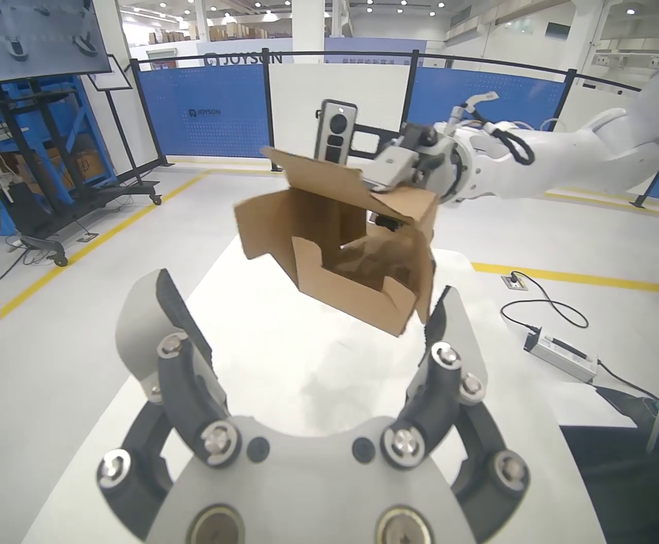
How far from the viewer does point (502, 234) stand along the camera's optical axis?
1.91 meters

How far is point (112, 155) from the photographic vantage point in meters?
2.47

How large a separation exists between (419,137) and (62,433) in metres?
1.30

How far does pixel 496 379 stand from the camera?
36.2cm

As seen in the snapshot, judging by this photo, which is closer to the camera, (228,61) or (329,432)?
(329,432)

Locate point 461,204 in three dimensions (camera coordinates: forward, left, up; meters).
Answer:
(2.330, -1.411, 0.692)

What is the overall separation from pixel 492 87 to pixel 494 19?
263.5cm

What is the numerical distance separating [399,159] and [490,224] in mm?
2366

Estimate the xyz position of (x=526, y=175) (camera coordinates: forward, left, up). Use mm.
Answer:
(266, -240, 115)

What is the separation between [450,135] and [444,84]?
9.342 ft

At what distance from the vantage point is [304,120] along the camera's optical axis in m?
2.66

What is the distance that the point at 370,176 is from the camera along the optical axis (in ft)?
0.53

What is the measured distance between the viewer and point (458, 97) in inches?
90.56

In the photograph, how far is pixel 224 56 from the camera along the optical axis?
8.037 feet

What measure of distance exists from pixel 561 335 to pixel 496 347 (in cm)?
119.1

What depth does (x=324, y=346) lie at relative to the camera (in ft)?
1.29

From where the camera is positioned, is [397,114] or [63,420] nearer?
[63,420]

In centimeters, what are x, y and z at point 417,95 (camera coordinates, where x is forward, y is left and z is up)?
(235.7, -101.9, 179.6)

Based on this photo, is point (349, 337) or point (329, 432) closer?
point (329, 432)

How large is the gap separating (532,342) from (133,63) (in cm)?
425.0

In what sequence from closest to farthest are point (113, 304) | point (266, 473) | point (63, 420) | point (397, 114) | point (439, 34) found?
point (266, 473) → point (63, 420) → point (113, 304) → point (397, 114) → point (439, 34)

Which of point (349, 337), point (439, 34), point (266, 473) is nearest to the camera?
point (266, 473)

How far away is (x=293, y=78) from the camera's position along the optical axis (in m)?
2.42
